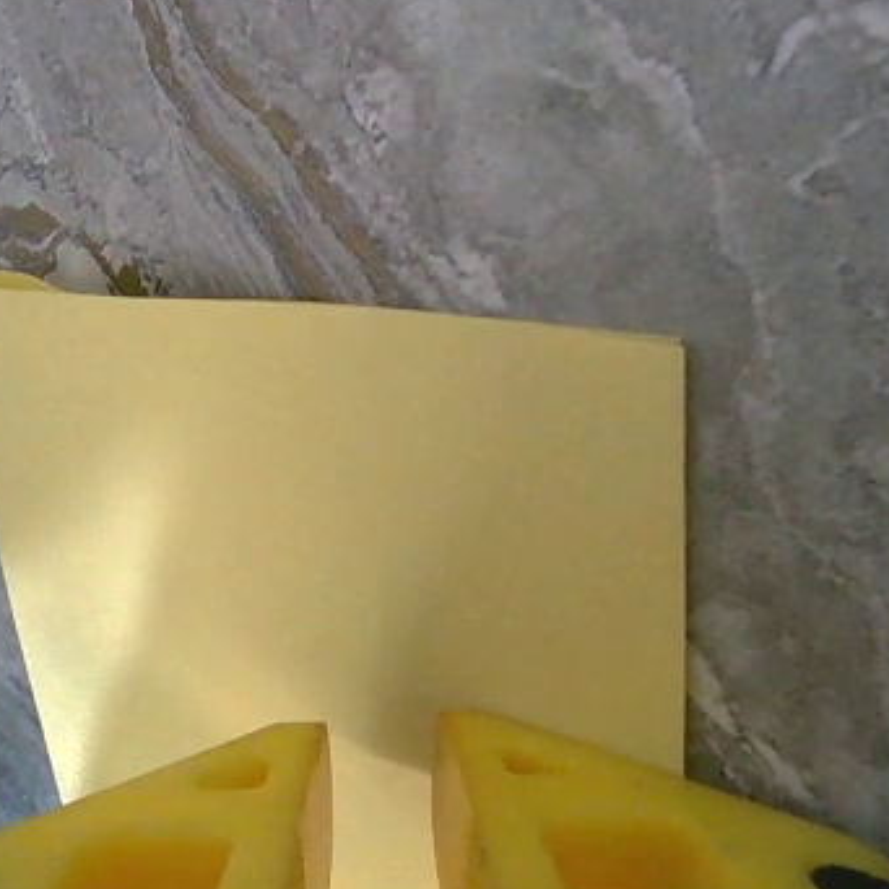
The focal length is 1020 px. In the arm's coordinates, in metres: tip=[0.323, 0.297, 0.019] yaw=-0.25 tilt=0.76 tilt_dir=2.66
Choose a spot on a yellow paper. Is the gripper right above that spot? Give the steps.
Yellow paper: at (362, 521)
Going straight down, the gripper lands at: (414, 748)
Gap right in the image ≈ -0.005 m
Gap up in the image ≈ 0.023 m
Image right, in the arm's axes = (cos(yaw), sin(yaw)) = (cos(-0.25), sin(-0.25)) = (0.969, -0.247)
Image up, in the arm's axes = (-sin(yaw), cos(yaw)) = (0.247, 0.969)
Move = gap right * image right + gap up * image up = -0.005 * (0.969, -0.247) + 0.023 * (0.247, 0.969) = (0.001, 0.024) m
Target = tip + move = (0.323, 0.297) + (0.001, 0.024) = (0.324, 0.321) m
Length of the move = sqrt(0.001^2 + 0.024^2) = 0.024 m
Lined up (within 0.02 m)? 0.024 >= 0.02, so no
